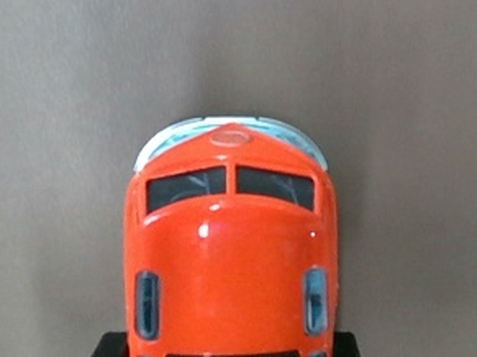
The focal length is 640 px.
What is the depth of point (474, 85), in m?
0.181
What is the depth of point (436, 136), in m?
0.182
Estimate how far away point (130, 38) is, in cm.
17.3
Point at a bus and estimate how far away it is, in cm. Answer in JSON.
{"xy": [231, 225], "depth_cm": 12.3}
